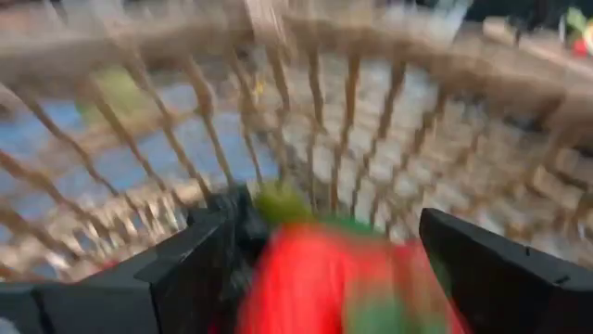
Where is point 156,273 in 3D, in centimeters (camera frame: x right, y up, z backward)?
(-2.9, -2.1, -6.1)

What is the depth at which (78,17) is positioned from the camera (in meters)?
0.132

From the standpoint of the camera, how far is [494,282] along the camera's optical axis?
71 mm

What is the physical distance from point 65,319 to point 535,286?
3.22 inches

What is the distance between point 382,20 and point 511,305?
4.81 inches

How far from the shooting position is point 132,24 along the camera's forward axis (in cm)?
13.8

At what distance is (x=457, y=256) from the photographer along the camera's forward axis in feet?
0.278

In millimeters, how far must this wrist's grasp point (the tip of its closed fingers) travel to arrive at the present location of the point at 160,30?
119

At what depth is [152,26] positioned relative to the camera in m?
0.140

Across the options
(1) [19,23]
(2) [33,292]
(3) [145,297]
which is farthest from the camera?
(1) [19,23]

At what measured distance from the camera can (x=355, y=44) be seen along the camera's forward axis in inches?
5.95

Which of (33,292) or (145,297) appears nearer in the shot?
(33,292)

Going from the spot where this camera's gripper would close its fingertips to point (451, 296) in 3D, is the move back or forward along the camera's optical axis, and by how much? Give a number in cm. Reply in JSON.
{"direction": "back", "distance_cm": 2.1}

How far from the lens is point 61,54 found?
0.131 m

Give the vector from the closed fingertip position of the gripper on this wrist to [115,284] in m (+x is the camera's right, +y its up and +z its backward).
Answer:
(-0.045, -0.003, 0.053)

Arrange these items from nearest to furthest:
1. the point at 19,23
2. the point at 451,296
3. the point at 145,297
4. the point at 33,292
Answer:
the point at 33,292 → the point at 145,297 → the point at 451,296 → the point at 19,23

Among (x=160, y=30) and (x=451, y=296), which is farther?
(x=160, y=30)

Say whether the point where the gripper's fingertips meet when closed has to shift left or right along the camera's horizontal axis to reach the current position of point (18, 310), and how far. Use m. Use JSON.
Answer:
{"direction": "left", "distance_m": 0.043}

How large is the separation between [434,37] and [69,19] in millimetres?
160

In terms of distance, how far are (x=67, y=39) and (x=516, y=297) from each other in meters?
0.181

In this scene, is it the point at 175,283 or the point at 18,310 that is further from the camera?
the point at 175,283

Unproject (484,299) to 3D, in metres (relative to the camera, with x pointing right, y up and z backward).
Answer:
(0.047, -0.033, -0.075)

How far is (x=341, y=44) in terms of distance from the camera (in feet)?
0.509

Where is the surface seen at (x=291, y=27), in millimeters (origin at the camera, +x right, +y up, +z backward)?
(-4, 72, -153)

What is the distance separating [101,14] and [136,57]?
0.073ft

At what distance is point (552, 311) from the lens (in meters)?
0.057
